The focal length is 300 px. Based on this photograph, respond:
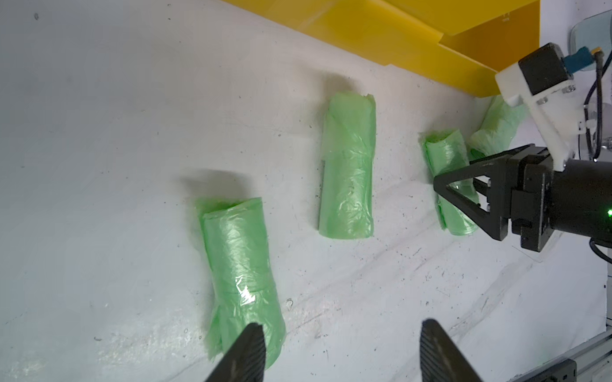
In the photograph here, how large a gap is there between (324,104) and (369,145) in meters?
0.052

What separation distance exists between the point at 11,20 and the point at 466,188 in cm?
34.9

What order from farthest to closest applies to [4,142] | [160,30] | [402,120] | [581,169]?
[402,120] → [581,169] → [160,30] → [4,142]

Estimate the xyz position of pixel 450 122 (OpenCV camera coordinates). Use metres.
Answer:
(0.166, -0.073, 0.320)

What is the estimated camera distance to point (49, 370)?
0.183 m

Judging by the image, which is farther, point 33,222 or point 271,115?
point 271,115

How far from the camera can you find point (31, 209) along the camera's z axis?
0.172 metres

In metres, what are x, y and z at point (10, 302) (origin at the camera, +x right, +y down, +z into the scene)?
(-0.148, 0.051, 0.173)

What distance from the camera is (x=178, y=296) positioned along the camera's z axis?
0.207 meters

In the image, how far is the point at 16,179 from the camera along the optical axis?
0.168 meters

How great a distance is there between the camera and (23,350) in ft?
0.581

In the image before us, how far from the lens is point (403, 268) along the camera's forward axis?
0.983 feet

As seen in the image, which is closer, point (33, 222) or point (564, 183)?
point (33, 222)

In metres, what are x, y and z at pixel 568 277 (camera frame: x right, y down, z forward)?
(0.456, 0.140, 0.486)

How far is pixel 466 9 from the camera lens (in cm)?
16.0

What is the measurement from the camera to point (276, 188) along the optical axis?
0.231 m

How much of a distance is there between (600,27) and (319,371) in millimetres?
608

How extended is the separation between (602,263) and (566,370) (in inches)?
9.88

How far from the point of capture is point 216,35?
0.664 feet

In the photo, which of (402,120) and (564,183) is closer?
(564,183)

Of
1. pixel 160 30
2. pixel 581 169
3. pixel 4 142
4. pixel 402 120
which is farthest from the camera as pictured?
pixel 402 120

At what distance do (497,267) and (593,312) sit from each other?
0.370 m

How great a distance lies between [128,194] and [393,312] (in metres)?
0.246
